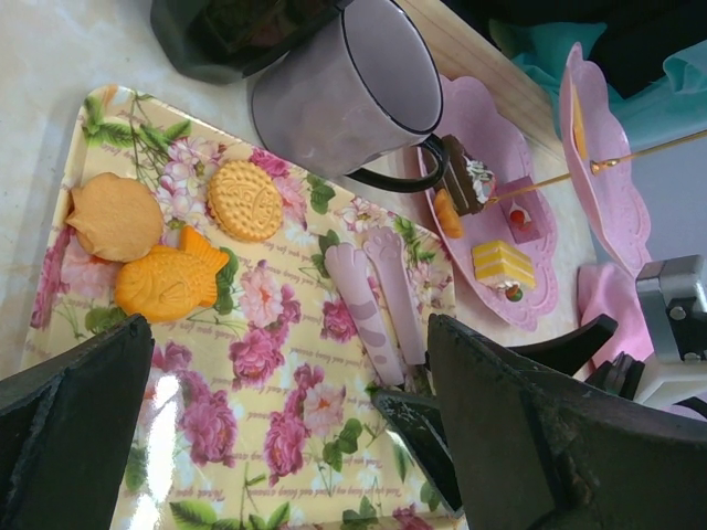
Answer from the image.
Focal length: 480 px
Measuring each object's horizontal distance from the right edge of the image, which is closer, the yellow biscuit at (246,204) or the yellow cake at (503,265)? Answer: The yellow cake.
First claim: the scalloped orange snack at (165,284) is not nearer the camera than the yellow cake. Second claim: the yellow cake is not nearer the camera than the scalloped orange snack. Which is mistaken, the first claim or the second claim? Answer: The first claim.
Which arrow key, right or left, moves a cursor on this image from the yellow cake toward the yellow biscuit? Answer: Left.
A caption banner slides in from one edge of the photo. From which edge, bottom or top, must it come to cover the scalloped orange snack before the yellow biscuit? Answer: Bottom.
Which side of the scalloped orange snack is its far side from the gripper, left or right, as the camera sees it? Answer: Left.
